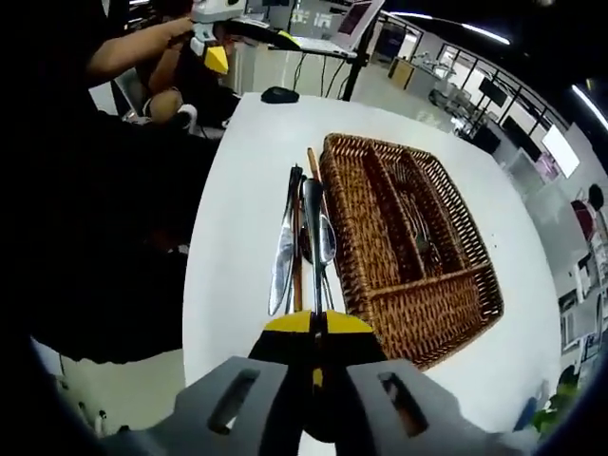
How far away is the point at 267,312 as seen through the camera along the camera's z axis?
196 mm

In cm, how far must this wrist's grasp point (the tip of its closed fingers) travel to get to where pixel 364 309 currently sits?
6.4

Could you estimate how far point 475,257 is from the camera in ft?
0.864

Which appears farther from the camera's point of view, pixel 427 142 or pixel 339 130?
pixel 427 142

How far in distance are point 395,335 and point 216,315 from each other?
0.207m

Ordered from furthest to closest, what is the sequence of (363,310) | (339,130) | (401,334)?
(339,130) > (401,334) > (363,310)

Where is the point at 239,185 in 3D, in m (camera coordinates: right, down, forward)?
(-0.113, -0.053, 0.282)

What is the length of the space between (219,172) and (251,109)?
230 mm

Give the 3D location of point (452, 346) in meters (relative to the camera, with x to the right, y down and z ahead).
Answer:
(0.169, 0.154, 0.167)

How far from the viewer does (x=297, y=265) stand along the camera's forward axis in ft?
0.757

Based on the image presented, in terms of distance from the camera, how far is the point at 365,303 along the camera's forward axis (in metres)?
0.173

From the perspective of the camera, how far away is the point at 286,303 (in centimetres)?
20.4

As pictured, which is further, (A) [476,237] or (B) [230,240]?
(A) [476,237]

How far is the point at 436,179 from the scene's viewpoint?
365 mm

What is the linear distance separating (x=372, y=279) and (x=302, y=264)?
0.089 meters

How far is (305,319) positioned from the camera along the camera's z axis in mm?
99

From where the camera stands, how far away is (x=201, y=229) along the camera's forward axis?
0.762 feet

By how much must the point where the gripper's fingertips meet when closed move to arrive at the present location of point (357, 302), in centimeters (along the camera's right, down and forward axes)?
(3.1, 2.7, 5.9)

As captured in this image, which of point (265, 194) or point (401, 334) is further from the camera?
point (265, 194)

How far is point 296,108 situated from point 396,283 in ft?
1.470

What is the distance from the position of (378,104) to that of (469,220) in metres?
3.161

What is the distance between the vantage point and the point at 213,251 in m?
0.220

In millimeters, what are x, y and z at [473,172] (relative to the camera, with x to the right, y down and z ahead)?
(532, -164, 505)

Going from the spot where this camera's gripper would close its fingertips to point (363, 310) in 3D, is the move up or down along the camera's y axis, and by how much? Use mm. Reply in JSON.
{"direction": "down", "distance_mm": 30}

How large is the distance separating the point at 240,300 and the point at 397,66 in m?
5.672

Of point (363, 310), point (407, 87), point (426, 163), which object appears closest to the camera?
point (363, 310)

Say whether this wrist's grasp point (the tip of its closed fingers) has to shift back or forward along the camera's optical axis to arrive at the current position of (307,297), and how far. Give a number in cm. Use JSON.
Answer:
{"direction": "forward", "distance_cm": 8.6}
